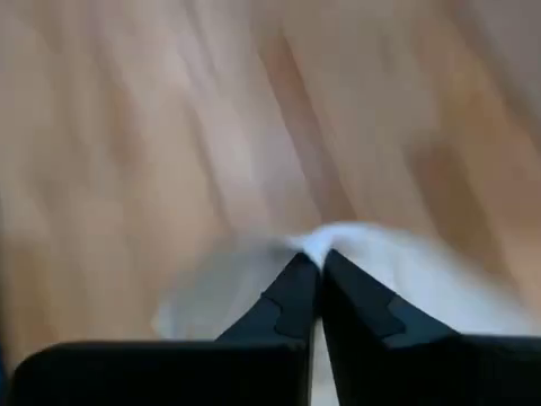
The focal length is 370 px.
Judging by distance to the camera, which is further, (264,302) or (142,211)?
(142,211)

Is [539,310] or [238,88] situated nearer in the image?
[539,310]

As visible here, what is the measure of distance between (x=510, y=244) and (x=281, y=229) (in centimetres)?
18.9

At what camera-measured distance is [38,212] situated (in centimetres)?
36.5

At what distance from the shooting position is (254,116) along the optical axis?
343 mm

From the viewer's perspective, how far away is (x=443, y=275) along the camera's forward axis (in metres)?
0.291

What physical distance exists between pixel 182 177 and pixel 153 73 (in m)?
0.113

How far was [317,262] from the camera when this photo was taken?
93 mm

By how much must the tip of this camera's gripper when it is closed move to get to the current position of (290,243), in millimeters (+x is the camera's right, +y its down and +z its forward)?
(3, 16, 208)

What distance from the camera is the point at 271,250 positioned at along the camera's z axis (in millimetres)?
319

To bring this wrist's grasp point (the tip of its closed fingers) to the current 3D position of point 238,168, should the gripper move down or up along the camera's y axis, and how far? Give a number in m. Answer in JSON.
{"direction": "up", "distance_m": 0.051}

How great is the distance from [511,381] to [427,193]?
0.294m

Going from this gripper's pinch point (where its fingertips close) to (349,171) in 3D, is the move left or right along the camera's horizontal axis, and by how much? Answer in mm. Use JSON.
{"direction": "right", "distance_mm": 55}

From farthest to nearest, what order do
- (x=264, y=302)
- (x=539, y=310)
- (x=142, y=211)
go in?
(x=142, y=211) > (x=539, y=310) > (x=264, y=302)

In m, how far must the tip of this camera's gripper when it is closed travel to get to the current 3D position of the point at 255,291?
0.218

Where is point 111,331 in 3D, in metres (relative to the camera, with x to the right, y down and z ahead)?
(-0.144, 0.116, 0.333)

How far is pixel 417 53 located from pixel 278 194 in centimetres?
18.0

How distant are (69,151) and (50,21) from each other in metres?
0.153

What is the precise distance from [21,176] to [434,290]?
404 millimetres

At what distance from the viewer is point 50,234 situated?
14.13 inches

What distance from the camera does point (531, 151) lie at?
11.62 inches

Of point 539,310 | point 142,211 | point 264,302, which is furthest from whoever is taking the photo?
point 142,211

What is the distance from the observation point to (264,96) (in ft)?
1.130

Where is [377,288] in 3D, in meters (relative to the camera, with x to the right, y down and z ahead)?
(0.023, 0.018, 0.076)

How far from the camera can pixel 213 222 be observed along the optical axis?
0.333 meters

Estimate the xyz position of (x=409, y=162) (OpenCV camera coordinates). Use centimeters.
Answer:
(12.1, -3.5, 31.1)
